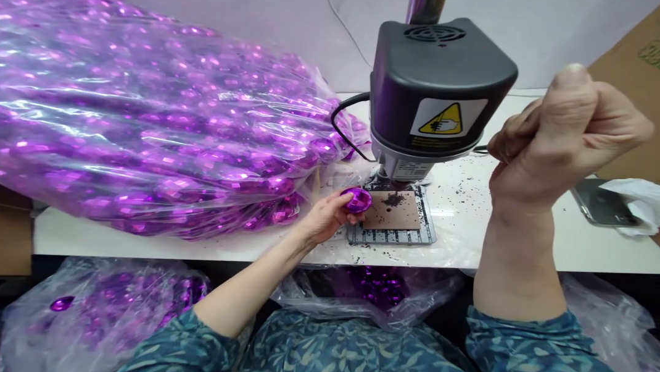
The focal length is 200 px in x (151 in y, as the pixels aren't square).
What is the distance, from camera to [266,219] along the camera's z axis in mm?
406

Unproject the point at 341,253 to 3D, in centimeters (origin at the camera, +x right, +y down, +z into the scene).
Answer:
(2.3, 17.8, 37.7)

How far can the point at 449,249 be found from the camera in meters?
0.347

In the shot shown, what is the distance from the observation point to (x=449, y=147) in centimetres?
13.9

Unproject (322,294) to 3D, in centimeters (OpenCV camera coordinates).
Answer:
(-1.7, 33.0, 43.2)

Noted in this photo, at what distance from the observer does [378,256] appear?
362 millimetres

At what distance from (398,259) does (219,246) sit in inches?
14.89

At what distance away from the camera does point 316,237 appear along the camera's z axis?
30.7cm

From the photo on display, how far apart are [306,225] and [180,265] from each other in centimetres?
93.0

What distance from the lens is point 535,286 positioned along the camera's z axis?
16.4 cm

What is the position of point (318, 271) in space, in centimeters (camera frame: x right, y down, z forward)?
(-2.9, 29.7, 49.7)

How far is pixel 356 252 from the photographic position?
0.374m

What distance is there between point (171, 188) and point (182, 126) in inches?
7.38

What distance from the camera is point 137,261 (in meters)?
0.928

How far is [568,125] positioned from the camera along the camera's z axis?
0.322ft
